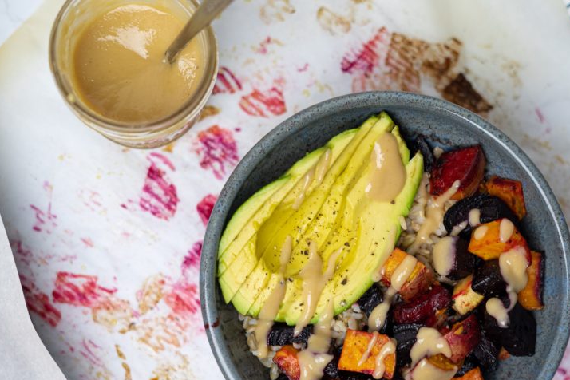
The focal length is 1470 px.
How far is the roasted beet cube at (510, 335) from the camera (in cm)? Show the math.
Endpoints: (481, 324), (537, 324)
Physical size ≈ 2.6 cm
Apparent size = 537 - 481 = 56 px
Depth = focal length · physical size / apparent size = 1470 · 2.6 / 56 = 68.2 cm
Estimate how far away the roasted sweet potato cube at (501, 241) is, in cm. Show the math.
Endpoints: (468, 250), (521, 233)
Physical size ≈ 2.6 cm
Apparent size = √((521 - 468)² + (250 - 233)²) = 56 px
Depth = focal length · physical size / apparent size = 1470 · 2.6 / 56 = 68.2 cm
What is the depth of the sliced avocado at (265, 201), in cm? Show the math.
Endpoints: (342, 132), (242, 315)
Physical size ≈ 9.7 cm
Apparent size = √((342 - 242)² + (315 - 132)²) = 209 px
Depth = focal length · physical size / apparent size = 1470 · 9.7 / 209 = 68.2 cm
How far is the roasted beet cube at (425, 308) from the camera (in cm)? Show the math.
Endpoints: (394, 323), (451, 294)
Physical size ≈ 3.0 cm
Apparent size = √((451 - 394)² + (323 - 294)²) = 64 px
Depth = focal length · physical size / apparent size = 1470 · 3.0 / 64 = 68.9 cm
